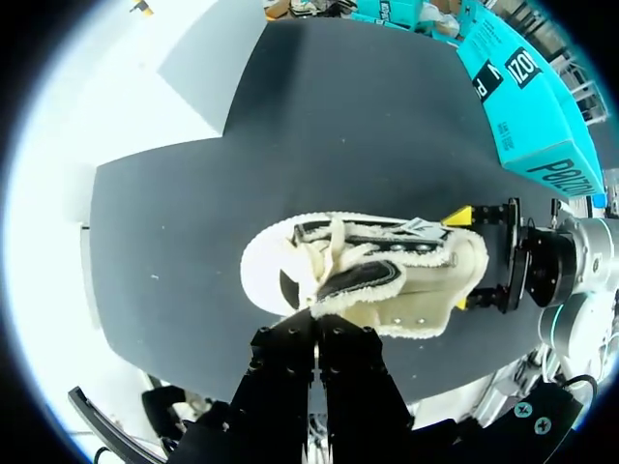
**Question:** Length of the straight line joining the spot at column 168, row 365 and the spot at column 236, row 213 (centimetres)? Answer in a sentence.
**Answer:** The spot at column 168, row 365 and the spot at column 236, row 213 are 29.5 centimeters apart.

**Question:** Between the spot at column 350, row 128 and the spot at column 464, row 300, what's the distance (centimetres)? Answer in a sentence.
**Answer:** A straight line from the spot at column 350, row 128 to the spot at column 464, row 300 would be 24.4 centimeters long.

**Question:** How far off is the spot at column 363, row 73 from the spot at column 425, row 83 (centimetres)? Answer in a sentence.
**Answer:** As the crow flies, the spot at column 425, row 83 to the spot at column 363, row 73 is 10.1 centimeters.

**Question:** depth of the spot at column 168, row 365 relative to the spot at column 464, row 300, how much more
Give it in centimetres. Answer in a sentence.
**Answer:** In this image, the spot at column 168, row 365 is behind the spot at column 464, row 300 by roughly 4.7 centimeters.

